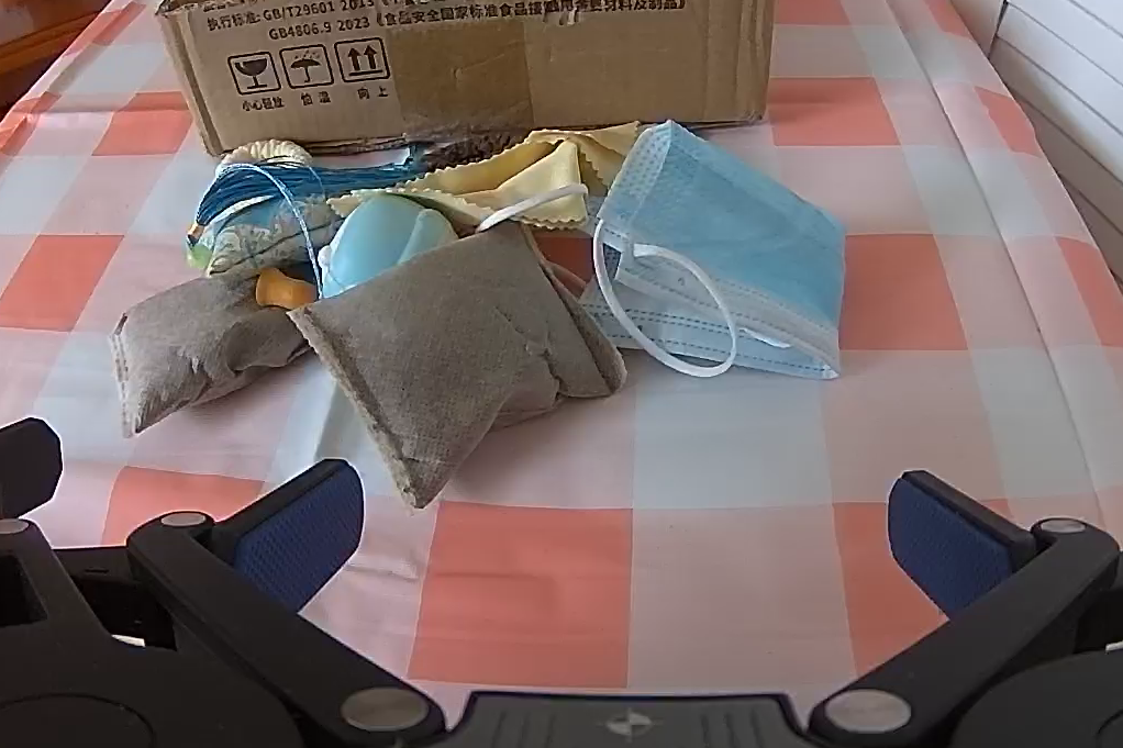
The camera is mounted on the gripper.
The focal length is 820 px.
- Must the light blue plush toy go left or right to be in the horizontal centre of the picture?
= right
- With the empty cardboard box at (491,46) as the reference, is the light blue plush toy down or up on screen?
= down
- If the yellow cloth at (535,178) is your reference, is the empty cardboard box at (491,46) up or down in this image?
= up
